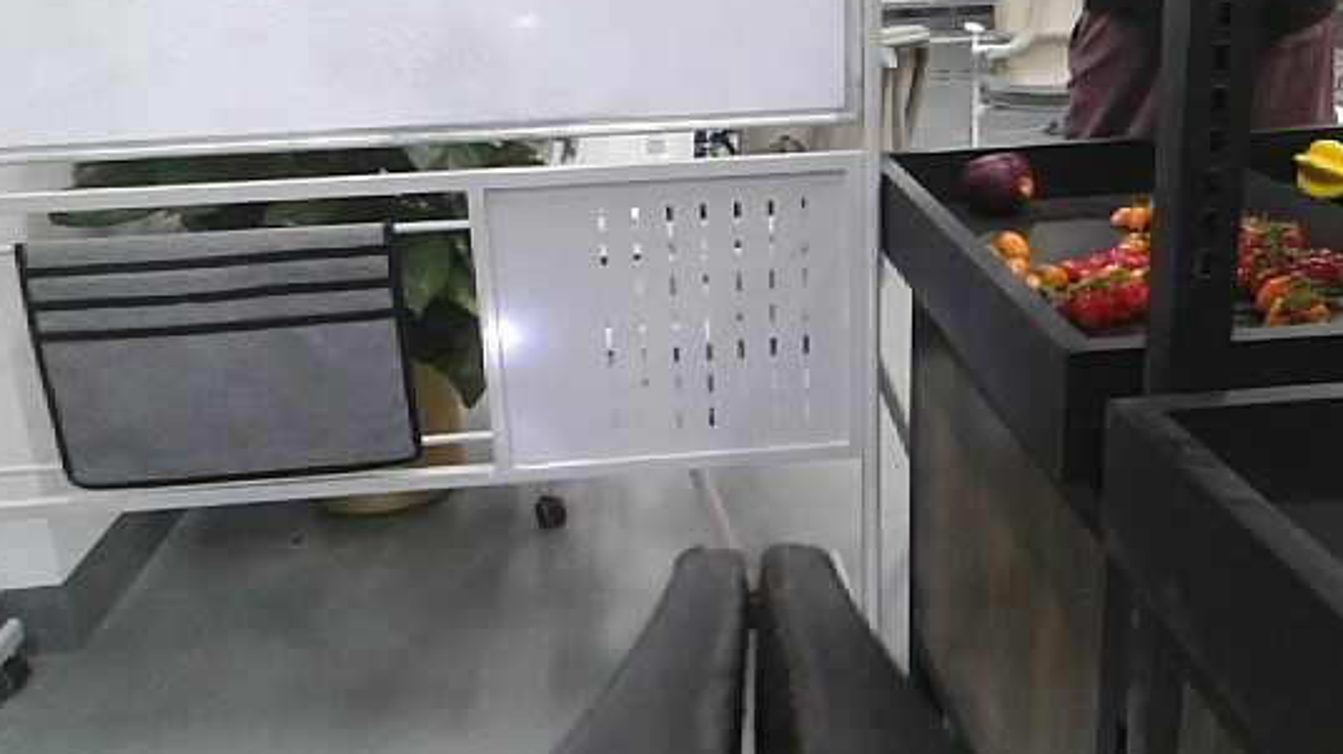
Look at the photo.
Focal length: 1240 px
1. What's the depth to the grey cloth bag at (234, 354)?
1.412 metres
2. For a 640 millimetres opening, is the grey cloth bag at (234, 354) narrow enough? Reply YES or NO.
YES
